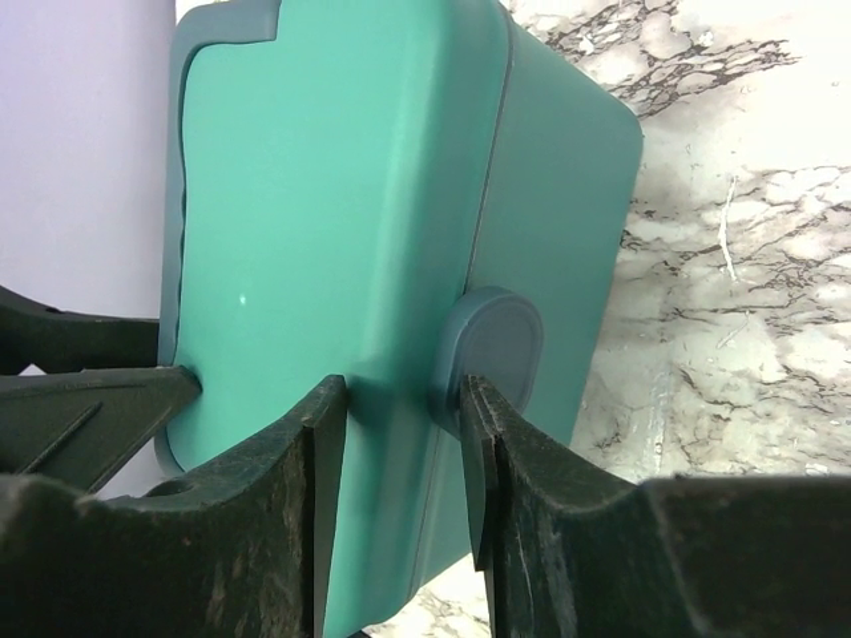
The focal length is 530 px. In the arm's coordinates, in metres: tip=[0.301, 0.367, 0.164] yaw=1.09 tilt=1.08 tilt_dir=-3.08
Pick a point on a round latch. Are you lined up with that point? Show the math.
Round latch: pixel (488, 348)
Going straight down, the gripper lands at: (404, 385)
Offset right in the picture ~ 0.013 m
Offset up in the picture ~ 0.009 m
Picture right, in the arm's axes = (cos(yaw), sin(yaw)) = (cos(1.09), sin(1.09)) = (0.462, 0.887)
Picture up, in the arm's axes = (-sin(yaw), cos(yaw)) = (-0.887, 0.462)
Move = offset right * picture right + offset up * picture up = 0.013 * (0.462, 0.887) + 0.009 * (-0.887, 0.462) = (-0.002, 0.016) m
New position = tip + move = (0.301, 0.367) + (-0.002, 0.016) = (0.299, 0.383) m
Length of the move = sqrt((-0.002)**2 + 0.016**2) = 0.016 m
Lined up (within 0.02 m)? 0.016 < 0.02, so yes
